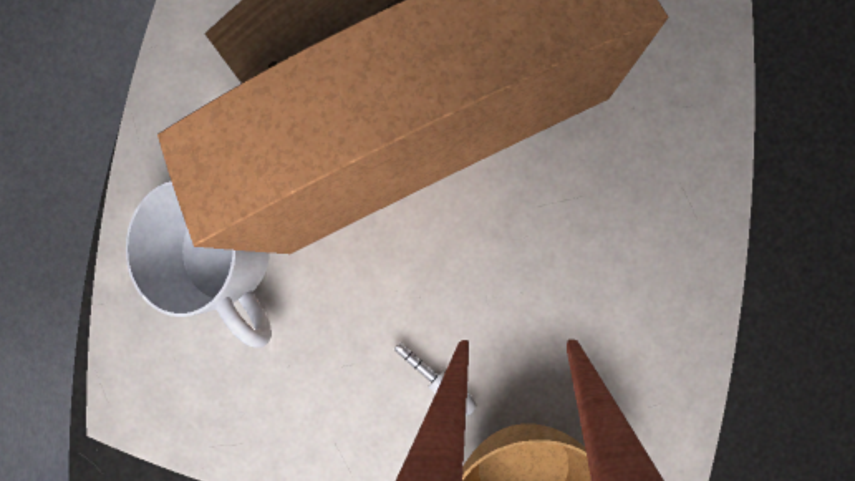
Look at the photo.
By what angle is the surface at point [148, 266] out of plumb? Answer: 3°.
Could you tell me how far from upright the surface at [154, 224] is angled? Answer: 4°.
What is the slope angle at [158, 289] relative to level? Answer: 87°.
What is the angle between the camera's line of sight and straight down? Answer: 6°.
